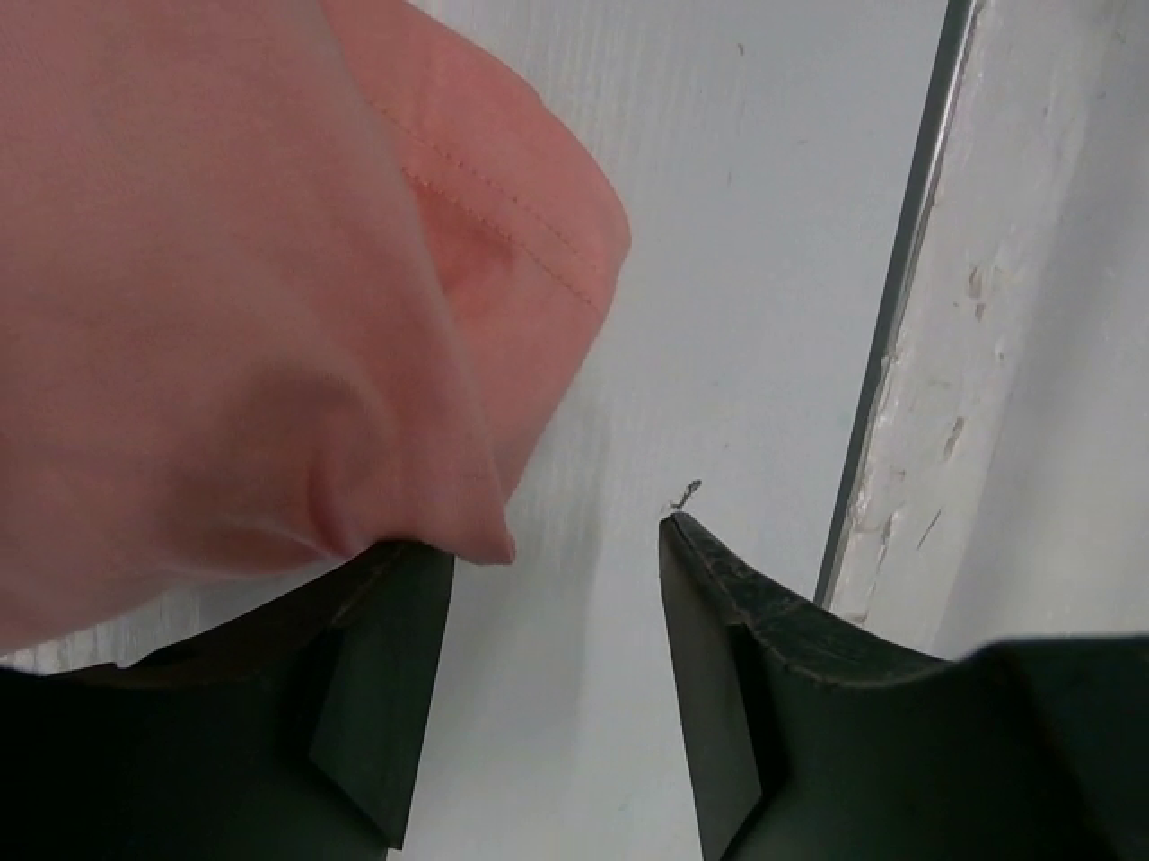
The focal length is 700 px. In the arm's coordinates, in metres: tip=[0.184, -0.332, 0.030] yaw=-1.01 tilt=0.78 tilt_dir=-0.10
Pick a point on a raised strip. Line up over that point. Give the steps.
Raised strip: pixel (1006, 359)
Where the gripper would land: (512, 489)
Error right in the picture ~ 0.212 m
Error up in the picture ~ 0.010 m
Picture right, in the arm's axes = (cos(yaw), sin(yaw)) = (cos(-1.01), sin(-1.01)) = (0.532, -0.847)
Picture up, in the arm's axes = (-sin(yaw), cos(yaw)) = (0.847, 0.532)
Move = error right * picture right + error up * picture up = 0.212 * (0.532, -0.847) + 0.010 * (0.847, 0.532) = (0.121, -0.174) m
Target = tip + move = (0.184, -0.332) + (0.121, -0.174) = (0.305, -0.506) m
Length of the move = sqrt(0.121**2 + (-0.174)**2) = 0.212 m
Lined up before the move (within 0.02 m)? 0.212 >= 0.02, so no
